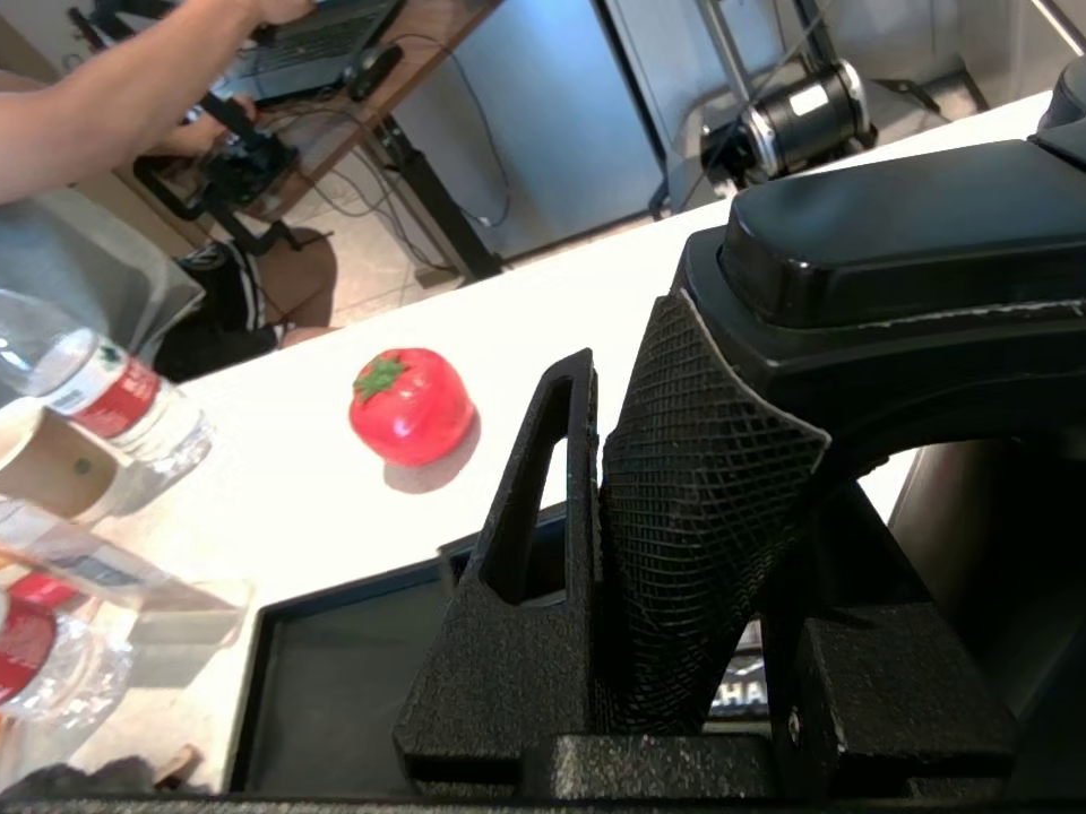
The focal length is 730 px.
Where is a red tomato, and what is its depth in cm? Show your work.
Location: (410, 414)
Edges: (367, 364), (452, 448)
Size in the image = √((452 - 367)² + (448 - 364)²) = 120 px
Physical size ≈ 7.8 cm
Depth = focal length × physical size / size in the image = 730 × 7.8 / 120 = 47.5 cm
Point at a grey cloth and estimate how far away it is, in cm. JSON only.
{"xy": [48, 247], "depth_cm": 84.2}
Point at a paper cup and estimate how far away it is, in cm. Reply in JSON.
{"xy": [28, 459], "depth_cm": 55.2}
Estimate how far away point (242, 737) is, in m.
0.408
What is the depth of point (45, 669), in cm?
44.5
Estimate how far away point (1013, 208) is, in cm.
7.6
